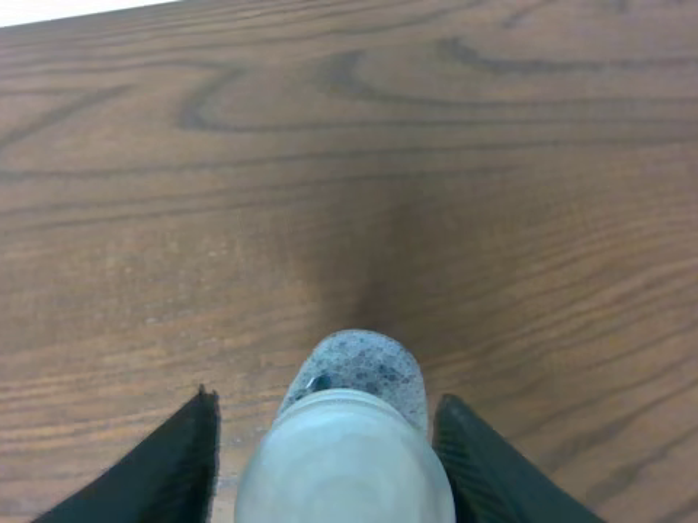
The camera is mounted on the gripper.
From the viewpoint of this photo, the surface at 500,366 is 240mm away.
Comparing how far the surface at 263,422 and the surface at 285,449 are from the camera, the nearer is the surface at 285,449.
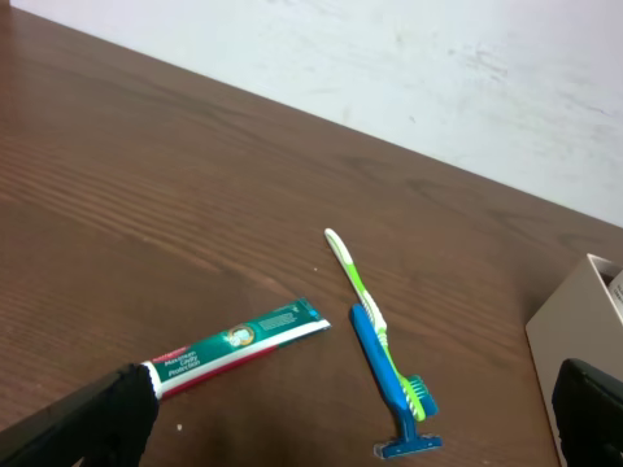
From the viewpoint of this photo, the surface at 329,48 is 546mm away.
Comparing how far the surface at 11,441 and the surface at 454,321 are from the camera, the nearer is the surface at 11,441.
